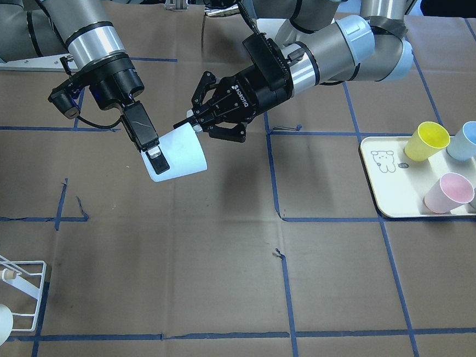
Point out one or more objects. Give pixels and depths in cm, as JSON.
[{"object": "pink ikea cup", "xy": [452, 190], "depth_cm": 87.7}, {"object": "yellow ikea cup", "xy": [429, 138], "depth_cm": 94.4}, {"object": "cream serving tray", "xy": [401, 184], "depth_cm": 92.3}]
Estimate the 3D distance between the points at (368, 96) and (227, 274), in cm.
64.0
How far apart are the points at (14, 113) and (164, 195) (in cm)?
45.4
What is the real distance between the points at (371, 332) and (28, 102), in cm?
95.7
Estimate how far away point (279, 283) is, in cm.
79.6
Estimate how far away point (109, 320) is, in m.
0.74
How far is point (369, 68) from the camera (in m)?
0.69
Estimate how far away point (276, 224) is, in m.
0.86
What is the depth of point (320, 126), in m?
0.99
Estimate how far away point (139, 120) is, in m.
0.51
